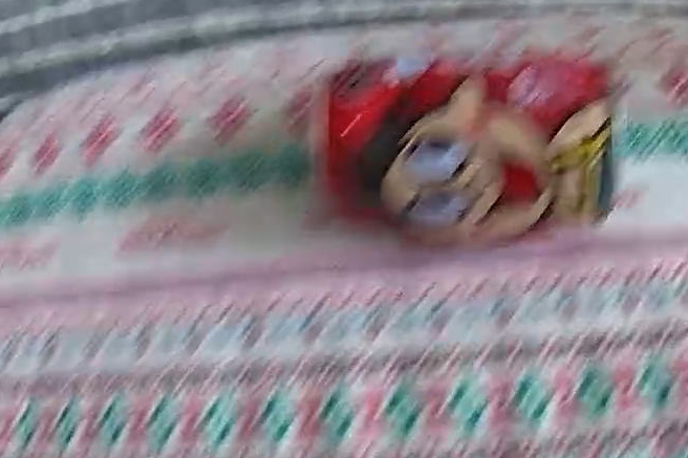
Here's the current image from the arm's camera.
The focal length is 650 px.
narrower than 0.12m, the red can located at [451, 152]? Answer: Yes
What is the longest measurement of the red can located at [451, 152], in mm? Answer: 81
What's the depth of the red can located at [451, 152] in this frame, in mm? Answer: 171
